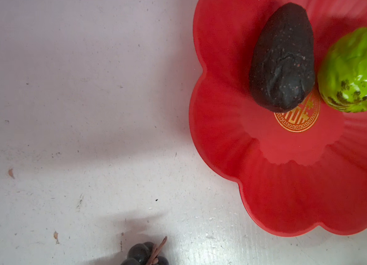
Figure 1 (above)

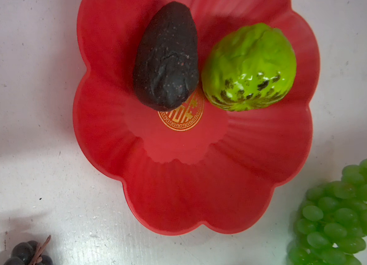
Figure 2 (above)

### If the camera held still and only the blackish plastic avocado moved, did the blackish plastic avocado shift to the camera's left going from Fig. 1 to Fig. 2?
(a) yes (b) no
a

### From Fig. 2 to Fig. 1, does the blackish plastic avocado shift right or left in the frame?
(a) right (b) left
a

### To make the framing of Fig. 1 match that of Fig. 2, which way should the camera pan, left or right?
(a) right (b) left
a

